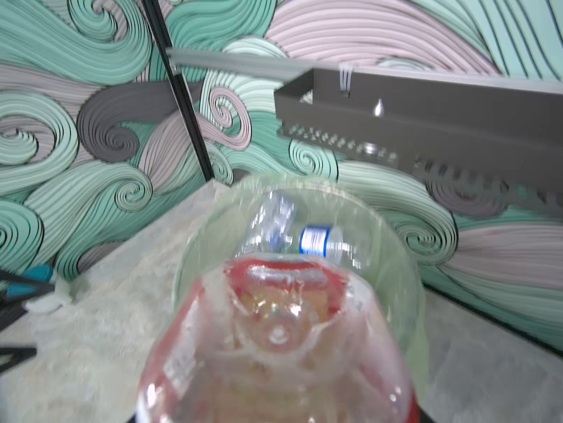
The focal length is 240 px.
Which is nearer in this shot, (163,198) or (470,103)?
(470,103)

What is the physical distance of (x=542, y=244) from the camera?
386 mm

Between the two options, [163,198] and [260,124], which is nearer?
[260,124]

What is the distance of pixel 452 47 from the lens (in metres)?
0.329

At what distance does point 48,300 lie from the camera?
54.1 centimetres

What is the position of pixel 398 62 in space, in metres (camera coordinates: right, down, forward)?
(0.181, -0.216, 0.375)

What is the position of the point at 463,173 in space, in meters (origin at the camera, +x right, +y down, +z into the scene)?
(0.193, -0.038, 0.260)

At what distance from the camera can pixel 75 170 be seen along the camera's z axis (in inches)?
23.91

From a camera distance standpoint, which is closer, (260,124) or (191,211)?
(260,124)

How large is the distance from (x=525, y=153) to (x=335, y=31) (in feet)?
1.071

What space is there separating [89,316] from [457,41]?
83.6 centimetres

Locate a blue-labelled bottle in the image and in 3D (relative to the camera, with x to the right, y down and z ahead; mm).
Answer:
[317,240], at (51, 38, 334)

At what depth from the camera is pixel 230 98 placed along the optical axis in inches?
24.75

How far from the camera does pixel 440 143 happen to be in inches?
9.97

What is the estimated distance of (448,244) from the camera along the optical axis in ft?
1.573

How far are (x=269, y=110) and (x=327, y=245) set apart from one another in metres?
0.376

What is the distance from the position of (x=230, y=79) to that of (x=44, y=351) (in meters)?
0.712

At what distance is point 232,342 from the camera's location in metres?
0.069
